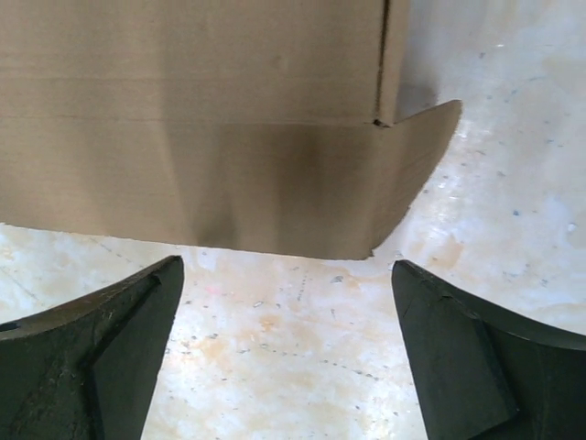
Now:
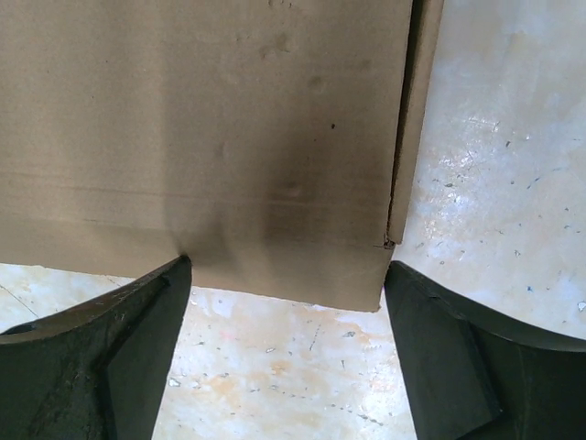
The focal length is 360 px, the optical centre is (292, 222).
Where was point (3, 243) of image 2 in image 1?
out of view
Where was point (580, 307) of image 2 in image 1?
[569, 229]
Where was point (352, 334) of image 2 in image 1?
[341, 278]
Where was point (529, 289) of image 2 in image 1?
[516, 213]
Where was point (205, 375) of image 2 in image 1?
[194, 338]
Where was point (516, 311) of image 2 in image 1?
[505, 239]
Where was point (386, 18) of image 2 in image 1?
out of view
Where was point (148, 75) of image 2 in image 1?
out of view
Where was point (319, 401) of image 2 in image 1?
[311, 357]
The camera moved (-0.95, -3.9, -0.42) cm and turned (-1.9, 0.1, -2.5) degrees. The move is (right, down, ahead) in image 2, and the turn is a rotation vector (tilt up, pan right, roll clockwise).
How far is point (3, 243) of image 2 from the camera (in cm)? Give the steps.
Same point in image 1: out of view, so can't triangulate
Depth by eye ≈ 16.3 cm
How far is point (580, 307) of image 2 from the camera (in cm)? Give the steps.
Same point in image 1: (569, 229)
Lens distortion: small
Without the rotation = (569, 229) rotated by (1.9, -0.1, 2.5) degrees = (568, 229)
Shift in y = 229 - 307 = -78 px
Pixels from centre = 229 - 222 = 7 px
Depth = (focal length · move down - pixels from centre · move ahead) / shift = (360 · (-3.9) - 7 · (-0.42)) / (-78) = (-1404 - (-2.94)) / (-78) = -1401.06 / (-78) = 18.0 cm
